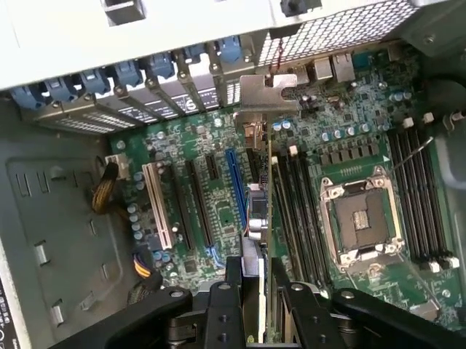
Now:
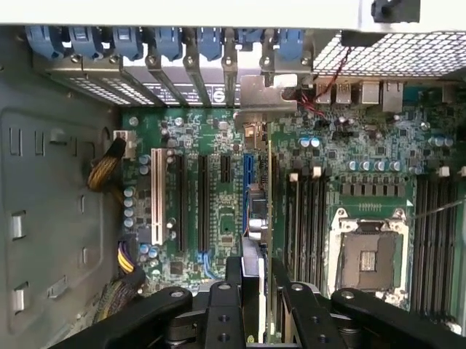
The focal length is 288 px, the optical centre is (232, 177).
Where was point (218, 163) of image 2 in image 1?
[204, 164]
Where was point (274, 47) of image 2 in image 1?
[218, 54]
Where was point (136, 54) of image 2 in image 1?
[104, 88]
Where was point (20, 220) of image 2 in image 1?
[43, 248]
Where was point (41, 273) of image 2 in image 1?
[71, 291]
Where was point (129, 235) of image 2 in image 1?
[142, 247]
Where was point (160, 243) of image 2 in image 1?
[170, 246]
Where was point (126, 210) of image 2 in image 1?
[133, 225]
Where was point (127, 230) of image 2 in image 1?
[139, 242]
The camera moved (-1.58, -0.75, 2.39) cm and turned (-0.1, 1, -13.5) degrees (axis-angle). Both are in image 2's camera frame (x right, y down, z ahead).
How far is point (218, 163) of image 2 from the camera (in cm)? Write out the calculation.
Match in image 1: (204, 164)
Lens distortion: small
With the camera's turn undone = (204, 164) rotated by (0.1, -1, 13.5) degrees = (203, 157)
Disparity in x = 203 - 218 = -15 px
Pixels from centre = 203 - 232 = -29 px
Depth = (focal length · move right - pixels from centre · move ahead) / disparity = (288 · (-1.58) - (-29) · 2.39) / (-15) = (-455.04 - (-69.31)) / (-15) = -385.73 / (-15) = 25.7 cm
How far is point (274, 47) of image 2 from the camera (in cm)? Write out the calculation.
Match in image 1: (218, 54)
Lens distortion: small
With the camera's turn undone = (218, 54) rotated by (0.1, -1, 13.5) degrees = (242, 53)
Disparity in x = 242 - 274 = -32 px
Pixels from centre = 242 - 232 = 10 px
Depth = (focal length · move right - pixels from centre · move ahead) / disparity = (288 · (-1.58) - 10 · 2.39) / (-32) = (-455.04 - 23.9) / (-32) = -478.94 / (-32) = 15.0 cm
